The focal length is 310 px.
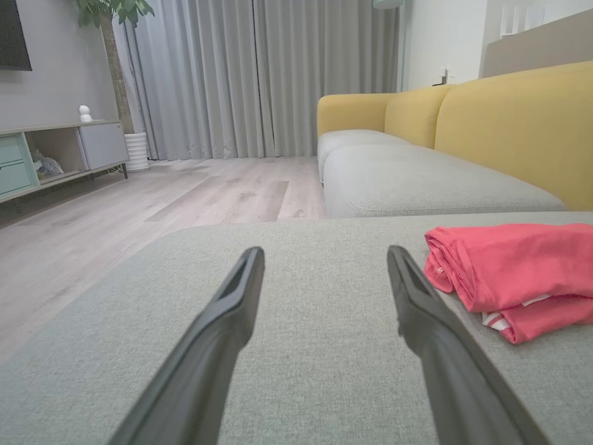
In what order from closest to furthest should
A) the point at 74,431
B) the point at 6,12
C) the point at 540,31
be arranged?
the point at 74,431 → the point at 540,31 → the point at 6,12

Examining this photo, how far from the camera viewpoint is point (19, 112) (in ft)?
7.141

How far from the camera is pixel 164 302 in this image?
0.320 m

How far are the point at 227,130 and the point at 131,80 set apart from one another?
113.8 centimetres

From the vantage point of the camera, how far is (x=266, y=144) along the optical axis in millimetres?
3773

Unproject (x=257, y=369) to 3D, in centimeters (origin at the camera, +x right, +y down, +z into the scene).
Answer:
(-2.9, 11.0, 22.8)

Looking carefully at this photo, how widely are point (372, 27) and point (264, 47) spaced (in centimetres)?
119.5

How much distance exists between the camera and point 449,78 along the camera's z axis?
2.096 metres

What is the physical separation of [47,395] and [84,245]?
144.9 centimetres

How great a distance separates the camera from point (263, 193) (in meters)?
2.178

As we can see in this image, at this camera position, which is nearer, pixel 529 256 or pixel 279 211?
pixel 529 256

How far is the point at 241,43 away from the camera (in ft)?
11.258

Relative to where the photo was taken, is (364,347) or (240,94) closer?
(364,347)

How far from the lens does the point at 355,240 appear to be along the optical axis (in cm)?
41.2

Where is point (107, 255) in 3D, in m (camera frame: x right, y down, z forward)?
(-0.780, 0.138, 1.335)

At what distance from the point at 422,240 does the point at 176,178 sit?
8.802 feet

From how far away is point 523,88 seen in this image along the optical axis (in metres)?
0.920

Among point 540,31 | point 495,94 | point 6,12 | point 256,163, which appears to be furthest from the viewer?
point 256,163

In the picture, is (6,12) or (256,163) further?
(256,163)

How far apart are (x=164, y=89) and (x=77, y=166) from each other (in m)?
1.661

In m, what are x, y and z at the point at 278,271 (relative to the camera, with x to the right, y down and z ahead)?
(-0.020, 0.056, 0.349)

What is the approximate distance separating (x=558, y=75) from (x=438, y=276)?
35.81 inches

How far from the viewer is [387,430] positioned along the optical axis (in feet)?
0.587
